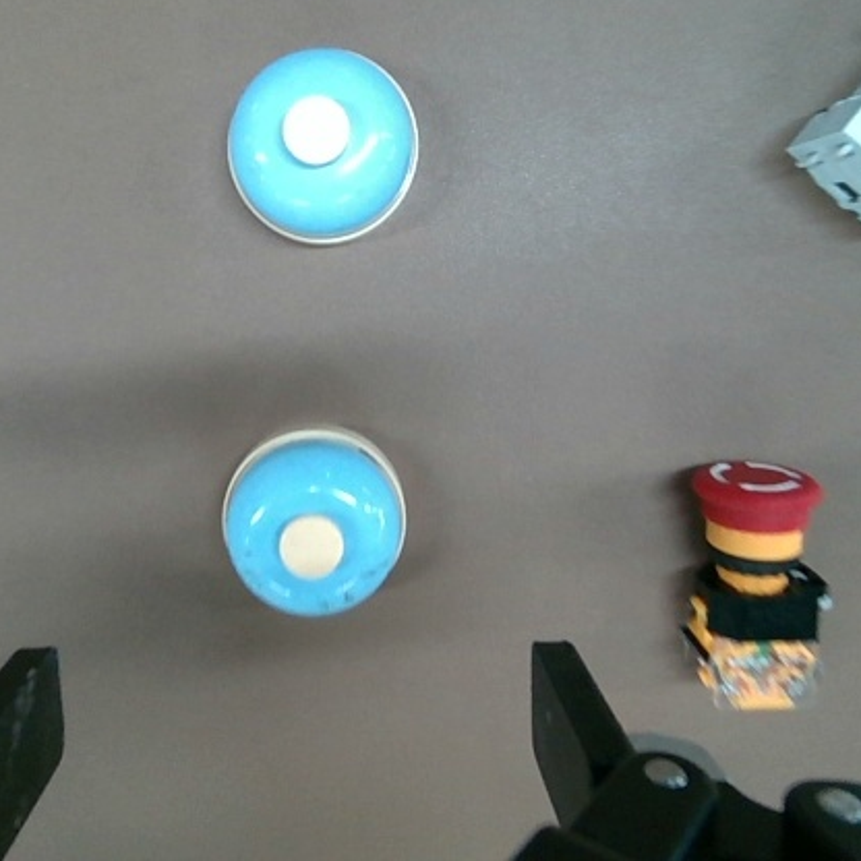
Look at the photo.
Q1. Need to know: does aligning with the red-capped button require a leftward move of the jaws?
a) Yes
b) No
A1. b

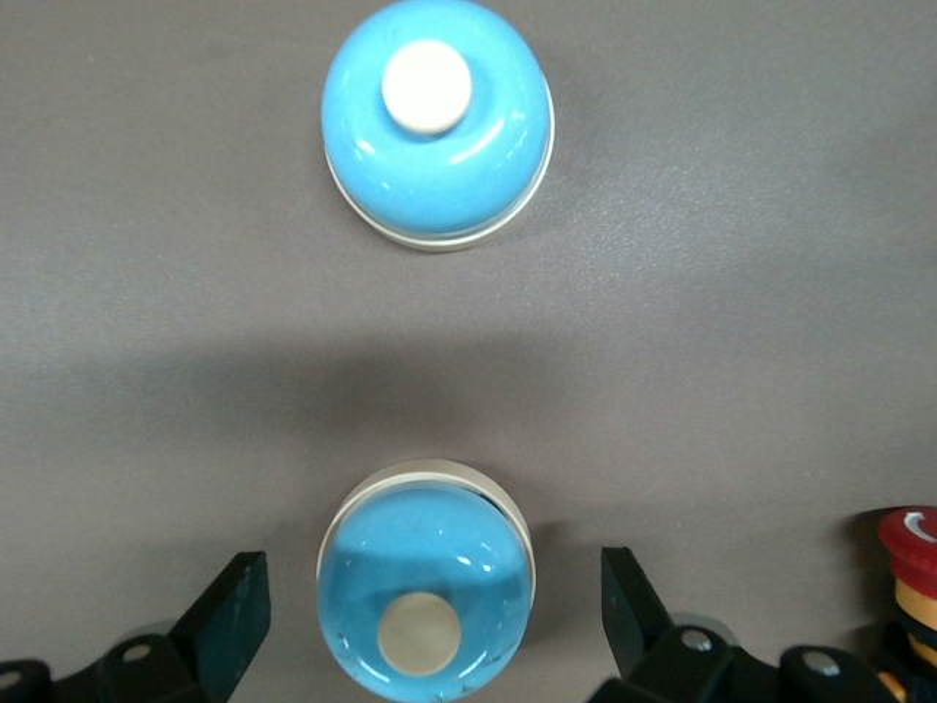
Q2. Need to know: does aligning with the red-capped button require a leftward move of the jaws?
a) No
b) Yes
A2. a

